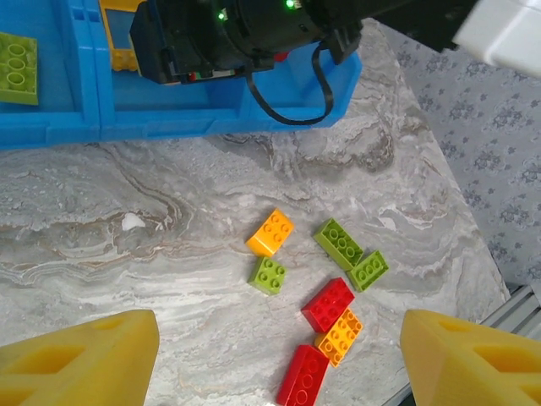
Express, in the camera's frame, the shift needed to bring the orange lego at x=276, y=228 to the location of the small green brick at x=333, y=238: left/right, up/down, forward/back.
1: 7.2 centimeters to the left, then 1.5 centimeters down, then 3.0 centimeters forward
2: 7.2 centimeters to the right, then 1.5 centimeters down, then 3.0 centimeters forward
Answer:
2
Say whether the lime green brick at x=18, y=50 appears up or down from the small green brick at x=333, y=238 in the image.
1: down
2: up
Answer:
2
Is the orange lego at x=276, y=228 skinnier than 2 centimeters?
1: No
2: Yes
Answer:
1
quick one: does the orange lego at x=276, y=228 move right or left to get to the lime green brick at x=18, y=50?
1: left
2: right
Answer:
1
